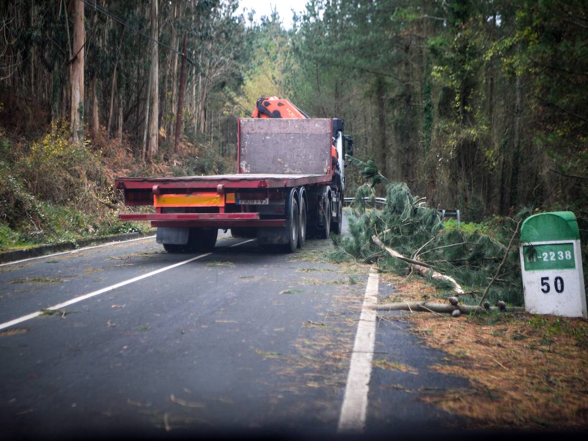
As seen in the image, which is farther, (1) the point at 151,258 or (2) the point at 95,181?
(2) the point at 95,181

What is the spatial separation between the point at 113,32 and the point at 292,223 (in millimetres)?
22219

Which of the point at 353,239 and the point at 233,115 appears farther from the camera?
the point at 233,115

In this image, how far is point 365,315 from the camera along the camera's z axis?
268 inches

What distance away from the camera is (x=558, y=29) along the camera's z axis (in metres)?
11.7

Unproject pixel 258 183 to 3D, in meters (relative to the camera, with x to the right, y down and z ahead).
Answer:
(-0.67, -0.69, 10.97)

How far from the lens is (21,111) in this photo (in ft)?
83.6

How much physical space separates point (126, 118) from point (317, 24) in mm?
17430

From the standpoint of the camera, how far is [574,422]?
12.4ft

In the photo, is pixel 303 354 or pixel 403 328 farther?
pixel 403 328

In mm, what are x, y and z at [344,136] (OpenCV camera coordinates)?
(1684, -2783, 19312)

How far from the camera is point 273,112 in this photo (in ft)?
62.2

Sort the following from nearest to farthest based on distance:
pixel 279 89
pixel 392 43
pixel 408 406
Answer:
pixel 408 406 → pixel 392 43 → pixel 279 89

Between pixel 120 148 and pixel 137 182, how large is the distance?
61.0ft

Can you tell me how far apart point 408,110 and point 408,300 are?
30010 millimetres

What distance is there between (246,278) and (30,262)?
518 cm

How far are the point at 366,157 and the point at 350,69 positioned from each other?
364 inches

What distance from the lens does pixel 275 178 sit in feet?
37.9

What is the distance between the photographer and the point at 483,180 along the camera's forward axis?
20.5 m

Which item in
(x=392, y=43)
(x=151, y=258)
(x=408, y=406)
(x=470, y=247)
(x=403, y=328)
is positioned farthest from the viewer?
(x=392, y=43)

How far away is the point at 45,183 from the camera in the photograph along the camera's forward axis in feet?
59.8

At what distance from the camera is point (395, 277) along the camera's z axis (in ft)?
32.5

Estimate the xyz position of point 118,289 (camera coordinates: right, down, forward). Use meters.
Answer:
(-2.49, 0.99, 8.20)
